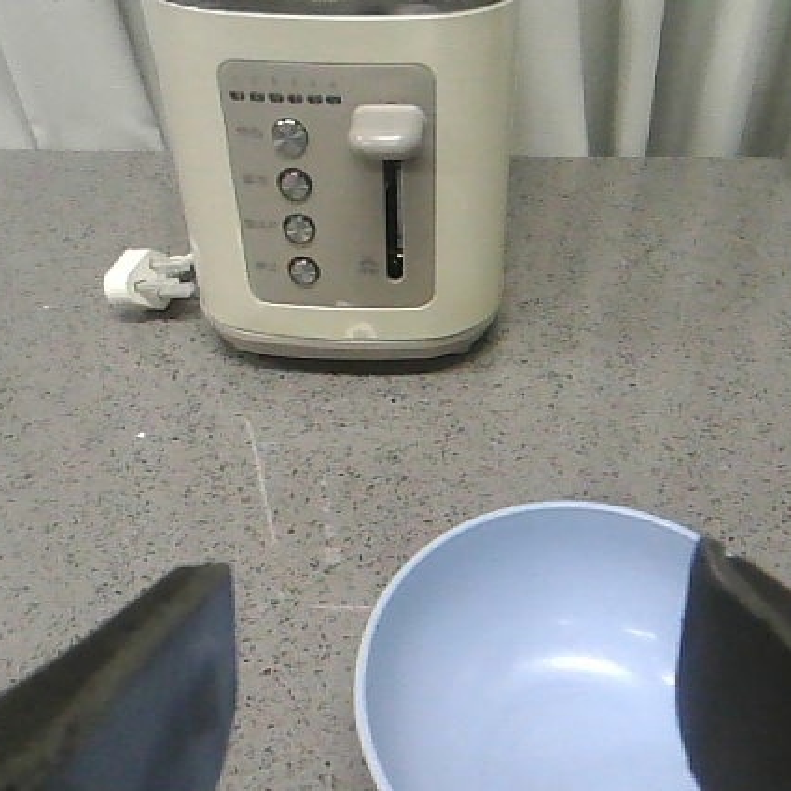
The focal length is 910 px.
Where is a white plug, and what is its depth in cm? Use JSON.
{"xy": [144, 280], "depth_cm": 47.1}
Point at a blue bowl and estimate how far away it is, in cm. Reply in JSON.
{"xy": [517, 689], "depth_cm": 30.8}
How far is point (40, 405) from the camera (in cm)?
43.1
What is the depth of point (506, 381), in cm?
45.0
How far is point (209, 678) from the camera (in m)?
0.101
